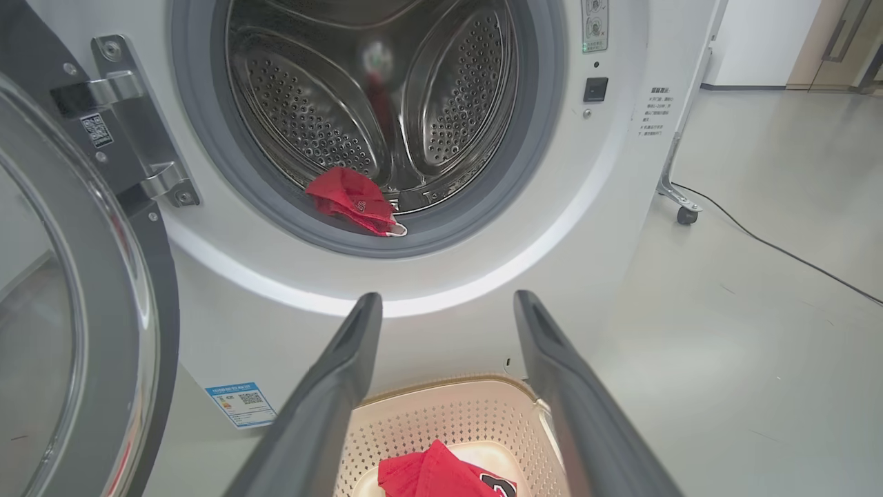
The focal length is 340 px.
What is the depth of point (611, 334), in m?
0.626
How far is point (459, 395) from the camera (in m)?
0.408
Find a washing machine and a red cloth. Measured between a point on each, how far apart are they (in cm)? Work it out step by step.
Washing machine: pixel (510, 166), depth ≈ 33.0 cm
Red cloth: pixel (332, 194), depth ≈ 33.9 cm
Offset across the image ≈ 17.8 cm
Depth offset = 33.9 - 33.0 = 0.9 cm
Total distance = √(offset across the image² + depth offset²) = √(17.8² + 0.9²) = 17.8 cm
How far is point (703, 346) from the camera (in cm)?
60.3
